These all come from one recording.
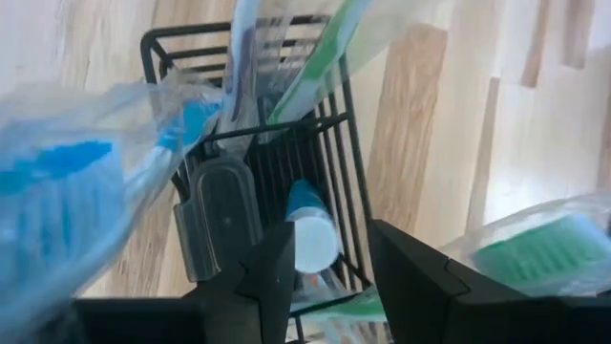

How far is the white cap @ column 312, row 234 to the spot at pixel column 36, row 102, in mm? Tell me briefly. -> Close to 197 millimetres.
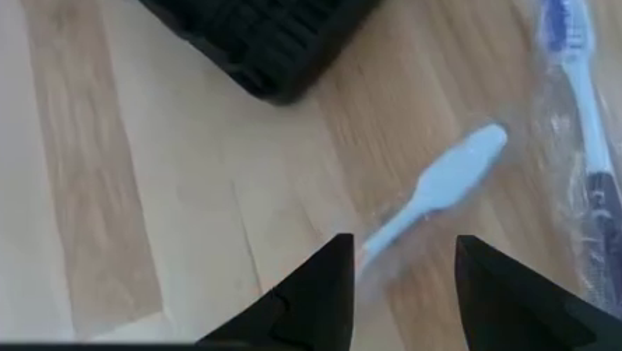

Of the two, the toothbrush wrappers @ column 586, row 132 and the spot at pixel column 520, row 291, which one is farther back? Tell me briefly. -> The toothbrush wrappers @ column 586, row 132 are deeper.
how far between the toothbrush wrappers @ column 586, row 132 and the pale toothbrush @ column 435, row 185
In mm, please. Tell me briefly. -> ~48 millimetres
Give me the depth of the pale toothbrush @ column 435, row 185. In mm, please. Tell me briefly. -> Roughly 134 millimetres from the viewpoint.
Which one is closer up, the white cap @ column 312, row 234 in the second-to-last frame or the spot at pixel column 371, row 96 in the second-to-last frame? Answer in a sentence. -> The nearer one is the white cap @ column 312, row 234 in the second-to-last frame.
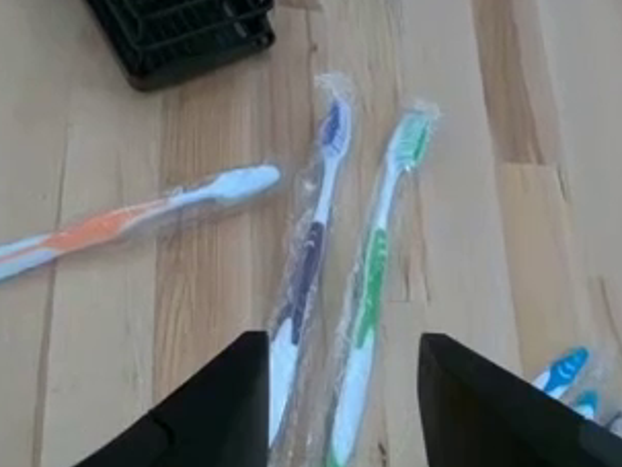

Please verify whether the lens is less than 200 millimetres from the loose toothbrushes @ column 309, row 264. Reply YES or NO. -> NO
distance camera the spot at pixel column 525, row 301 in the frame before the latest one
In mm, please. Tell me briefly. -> I'd say 67 millimetres.
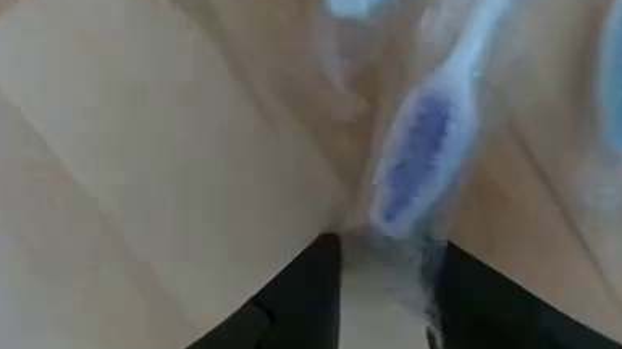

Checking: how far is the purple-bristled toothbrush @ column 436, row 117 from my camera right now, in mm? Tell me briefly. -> 93 millimetres.
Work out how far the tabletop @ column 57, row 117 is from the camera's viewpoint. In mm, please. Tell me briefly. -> 104 millimetres or so.
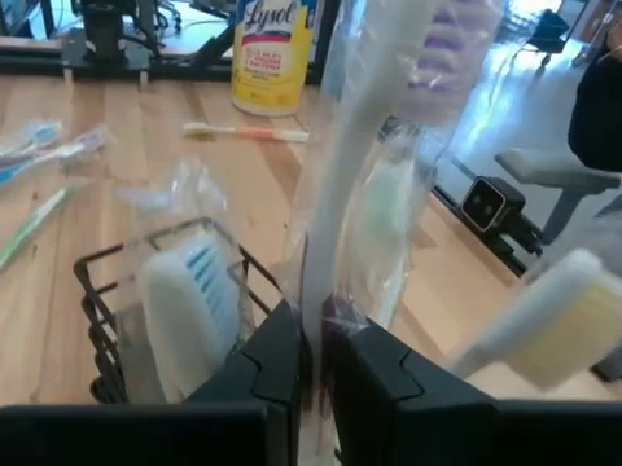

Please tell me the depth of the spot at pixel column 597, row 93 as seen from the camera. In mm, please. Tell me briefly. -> I'd estimate 689 millimetres.
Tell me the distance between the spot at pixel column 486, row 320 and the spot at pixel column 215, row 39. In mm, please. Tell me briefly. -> Best guess: 565 millimetres.
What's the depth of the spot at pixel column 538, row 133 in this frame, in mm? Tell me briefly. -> Estimated at 3301 millimetres.
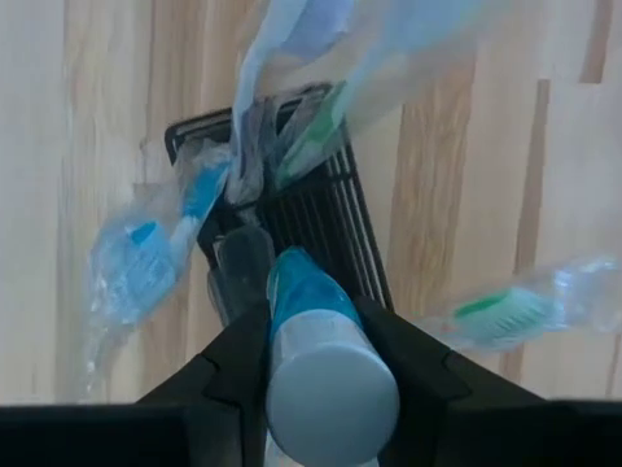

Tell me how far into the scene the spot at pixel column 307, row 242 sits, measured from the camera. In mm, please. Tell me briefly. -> Roughly 258 millimetres from the viewpoint.
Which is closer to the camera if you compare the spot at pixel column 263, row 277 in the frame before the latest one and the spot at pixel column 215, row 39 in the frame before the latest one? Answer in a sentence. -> Pretty sure it's the spot at pixel column 263, row 277 in the frame before the latest one.
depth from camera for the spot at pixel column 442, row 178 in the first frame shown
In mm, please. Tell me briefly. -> That's 242 millimetres.
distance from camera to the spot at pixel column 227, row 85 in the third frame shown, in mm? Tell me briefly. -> Approximately 339 millimetres.
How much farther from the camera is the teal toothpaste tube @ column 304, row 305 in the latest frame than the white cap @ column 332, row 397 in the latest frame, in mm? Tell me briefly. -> By about 21 millimetres.
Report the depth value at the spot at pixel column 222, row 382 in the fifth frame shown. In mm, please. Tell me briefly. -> The depth is 63 millimetres.
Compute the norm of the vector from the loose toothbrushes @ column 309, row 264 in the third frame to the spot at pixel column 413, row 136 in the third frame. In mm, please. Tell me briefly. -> 89 millimetres
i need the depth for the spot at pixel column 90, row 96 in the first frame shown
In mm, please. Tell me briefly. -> Depth: 195 millimetres.
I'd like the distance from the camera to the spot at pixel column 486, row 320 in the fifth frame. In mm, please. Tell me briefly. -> Close to 353 millimetres.
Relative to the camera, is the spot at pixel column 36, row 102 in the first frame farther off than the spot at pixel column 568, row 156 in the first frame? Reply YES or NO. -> NO
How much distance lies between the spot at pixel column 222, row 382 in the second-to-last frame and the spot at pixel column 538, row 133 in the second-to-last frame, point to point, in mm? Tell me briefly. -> Around 3746 millimetres, point to point.
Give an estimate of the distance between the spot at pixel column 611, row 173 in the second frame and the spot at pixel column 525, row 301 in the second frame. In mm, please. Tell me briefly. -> Roughly 81 millimetres.
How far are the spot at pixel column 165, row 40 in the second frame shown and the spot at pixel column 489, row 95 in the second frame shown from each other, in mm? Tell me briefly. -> I'd say 143 millimetres.
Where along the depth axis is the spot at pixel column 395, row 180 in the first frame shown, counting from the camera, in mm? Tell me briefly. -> Maybe 235 millimetres.
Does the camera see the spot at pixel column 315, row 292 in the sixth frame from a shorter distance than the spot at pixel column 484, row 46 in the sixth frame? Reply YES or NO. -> YES
